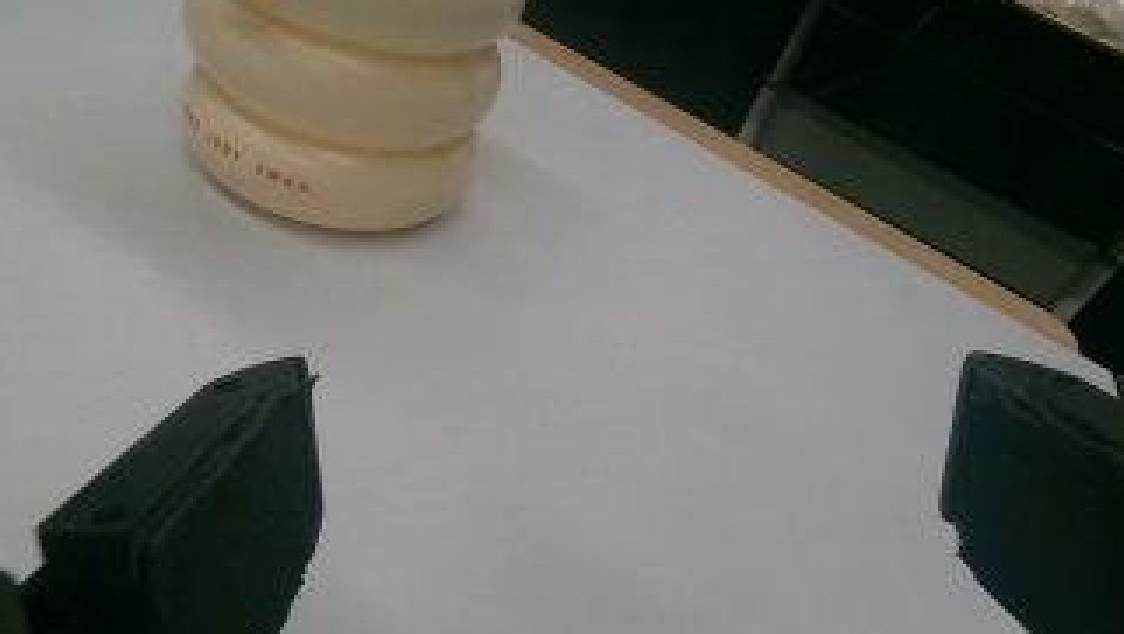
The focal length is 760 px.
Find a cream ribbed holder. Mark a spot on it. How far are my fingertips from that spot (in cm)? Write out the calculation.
Where the fingertips would meet: at (626, 387), depth ≈ 11.2 cm
Cream ribbed holder: at (348, 15), depth ≈ 20.9 cm
Ahead = object depth - fingertip depth = 20.9 - 11.2 = 9.7 cm
Right of the fingertips ≈ -6.9 cm
Down from the fingertips ≈ -9.7 cm
Total distance = sqrt(ahead^2 + right^2 + down^2) = sqrt(9.7^2 + (-6.9)^2 + (-9.7)^2) = 15.4 cm
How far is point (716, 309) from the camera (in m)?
0.31
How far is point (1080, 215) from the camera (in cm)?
158.9
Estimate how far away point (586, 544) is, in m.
0.20
